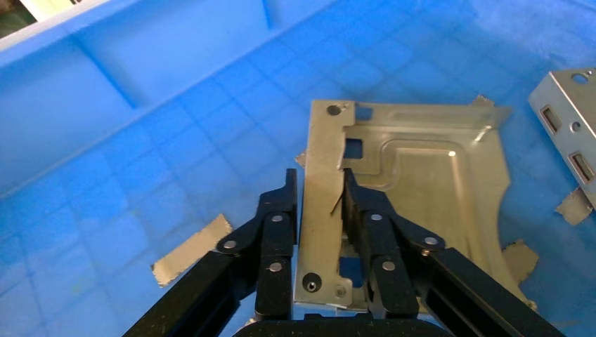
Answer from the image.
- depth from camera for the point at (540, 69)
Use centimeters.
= 27.0
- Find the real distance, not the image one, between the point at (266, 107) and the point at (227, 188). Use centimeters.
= 8.7
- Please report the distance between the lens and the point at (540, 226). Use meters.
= 0.202
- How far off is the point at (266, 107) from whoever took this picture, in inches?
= 11.0
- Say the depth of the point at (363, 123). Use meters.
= 0.224
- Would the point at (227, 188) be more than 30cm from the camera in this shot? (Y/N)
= N
